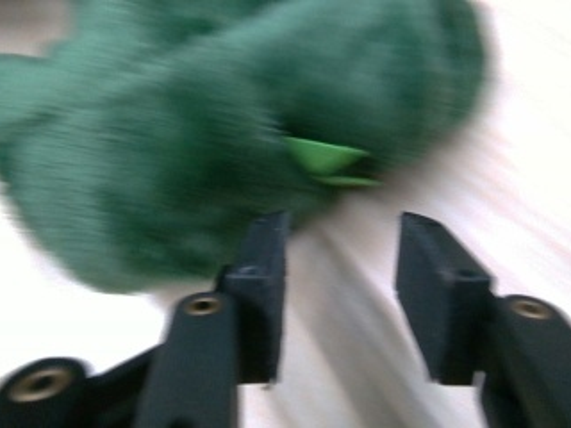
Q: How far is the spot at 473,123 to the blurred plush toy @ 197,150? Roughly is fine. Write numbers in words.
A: Eleven centimetres.
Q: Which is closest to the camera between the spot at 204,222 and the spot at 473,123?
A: The spot at 204,222.
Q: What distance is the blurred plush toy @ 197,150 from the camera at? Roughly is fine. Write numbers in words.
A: Eleven centimetres.
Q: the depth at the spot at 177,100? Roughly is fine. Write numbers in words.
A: Eleven centimetres.
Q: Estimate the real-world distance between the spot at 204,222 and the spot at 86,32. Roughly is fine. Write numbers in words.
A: Five centimetres.
